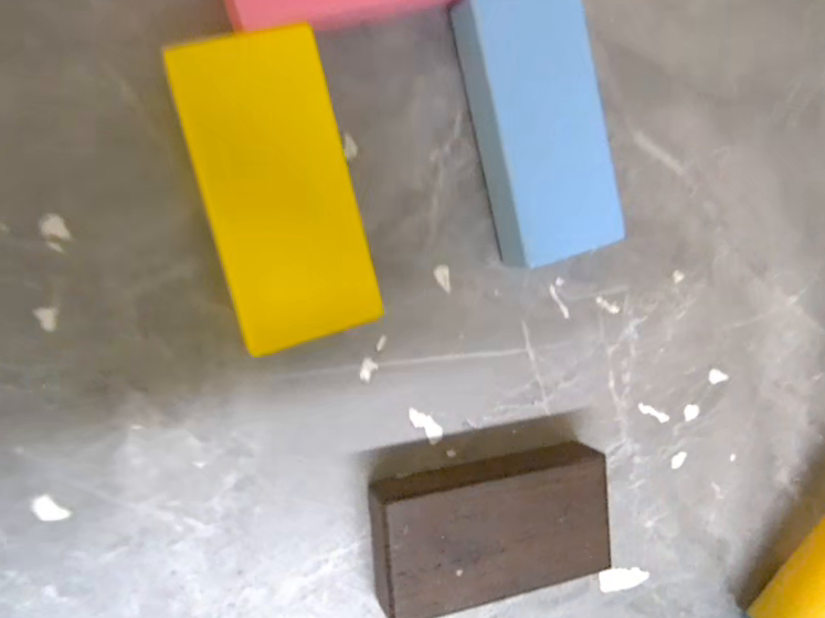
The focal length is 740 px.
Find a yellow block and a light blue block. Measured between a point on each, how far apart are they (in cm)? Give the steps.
Yellow block: at (245, 84), depth ≈ 15.1 cm
Light blue block: at (526, 52), depth ≈ 17.3 cm
Difference across the image ≈ 6.1 cm
Depth difference = 17.3 - 15.1 = 2.2 cm
Distance = √(difference across the image² + depth difference²) = √(6.1² + 2.2²) = 6.5 cm
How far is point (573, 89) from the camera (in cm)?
17.8
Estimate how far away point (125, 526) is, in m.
0.164
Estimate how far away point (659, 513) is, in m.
0.216
